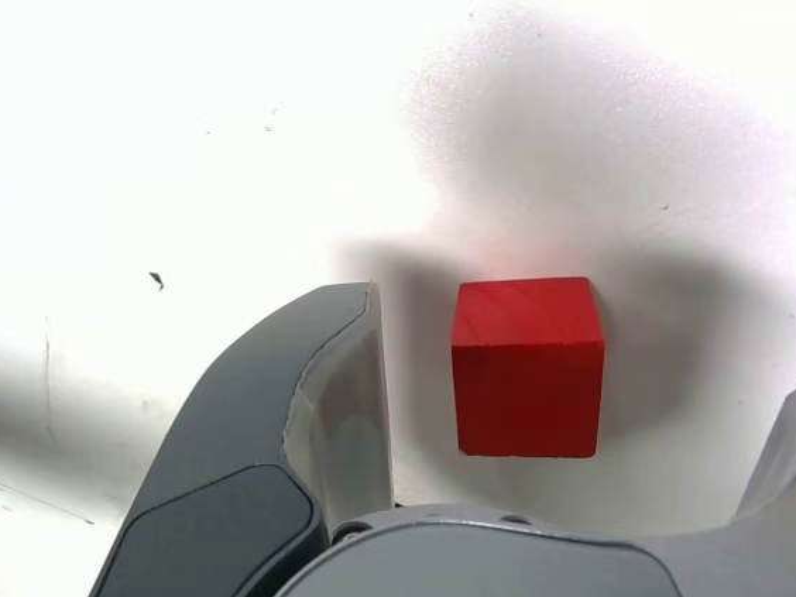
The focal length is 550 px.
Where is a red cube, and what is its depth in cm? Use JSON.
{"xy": [528, 349], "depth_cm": 13.8}
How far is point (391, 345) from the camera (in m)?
0.200
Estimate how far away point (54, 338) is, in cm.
23.2
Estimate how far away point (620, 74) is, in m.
0.140
